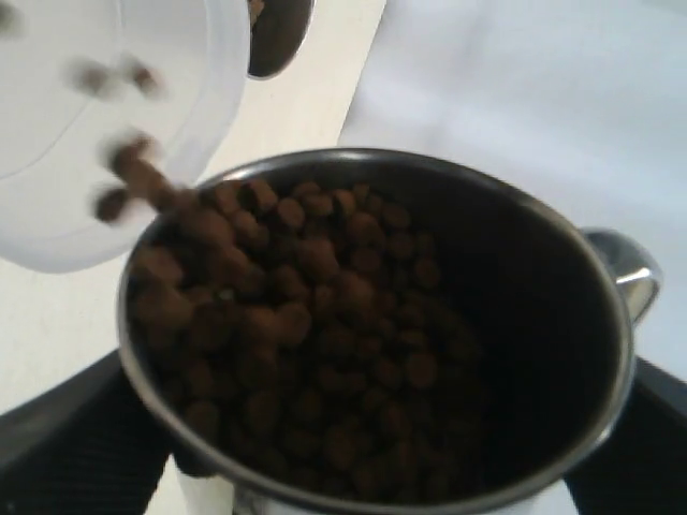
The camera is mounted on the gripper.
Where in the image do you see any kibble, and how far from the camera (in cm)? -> <311, 343>, 10.9 cm
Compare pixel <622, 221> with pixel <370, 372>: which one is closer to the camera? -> pixel <370, 372>
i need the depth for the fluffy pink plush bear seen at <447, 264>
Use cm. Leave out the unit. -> not in view
